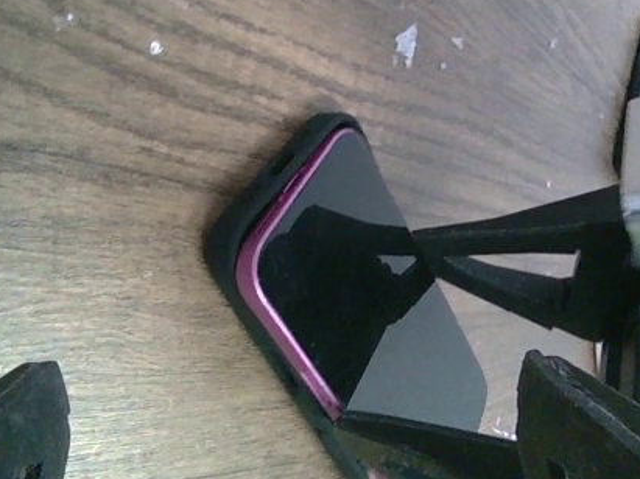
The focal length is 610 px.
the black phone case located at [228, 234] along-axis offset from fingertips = 3.1in.
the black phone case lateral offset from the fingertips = Left: 0.7in.
